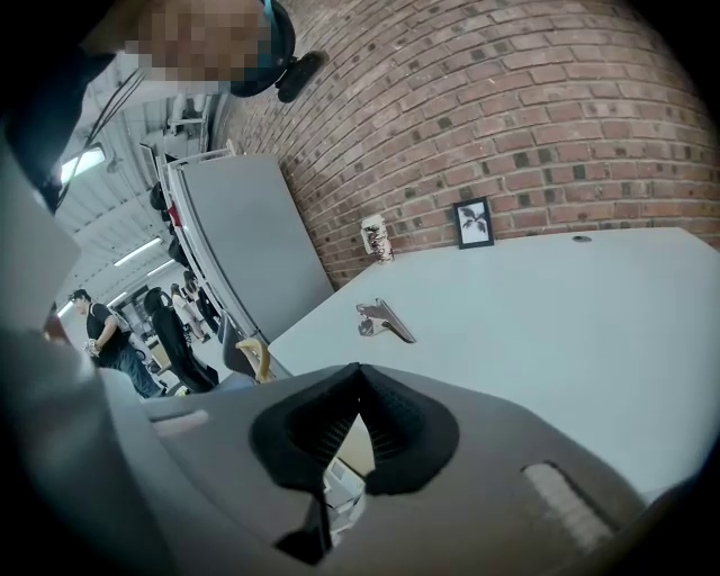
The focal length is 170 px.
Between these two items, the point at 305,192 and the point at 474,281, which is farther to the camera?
the point at 305,192

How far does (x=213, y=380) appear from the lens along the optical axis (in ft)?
2.88

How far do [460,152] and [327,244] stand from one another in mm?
764

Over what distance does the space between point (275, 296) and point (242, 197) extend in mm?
491

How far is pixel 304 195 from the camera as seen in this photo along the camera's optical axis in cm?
86.7

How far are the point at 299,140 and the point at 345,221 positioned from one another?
0.49 m

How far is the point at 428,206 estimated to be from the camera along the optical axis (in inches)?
21.42

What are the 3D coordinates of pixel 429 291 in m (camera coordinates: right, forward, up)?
(0.159, 0.370, -0.021)

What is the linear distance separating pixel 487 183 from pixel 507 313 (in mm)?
415

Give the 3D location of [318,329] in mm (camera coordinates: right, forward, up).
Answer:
(-100, 411, -116)

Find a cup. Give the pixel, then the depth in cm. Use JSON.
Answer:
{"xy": [375, 240], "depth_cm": 61.6}

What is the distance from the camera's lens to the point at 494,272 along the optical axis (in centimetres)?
32.0

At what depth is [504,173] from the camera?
351 millimetres

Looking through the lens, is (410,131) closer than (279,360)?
No

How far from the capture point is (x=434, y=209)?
0.54m

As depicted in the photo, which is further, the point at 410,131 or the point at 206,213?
the point at 206,213

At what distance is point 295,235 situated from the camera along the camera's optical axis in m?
0.85

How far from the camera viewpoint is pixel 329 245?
963 millimetres
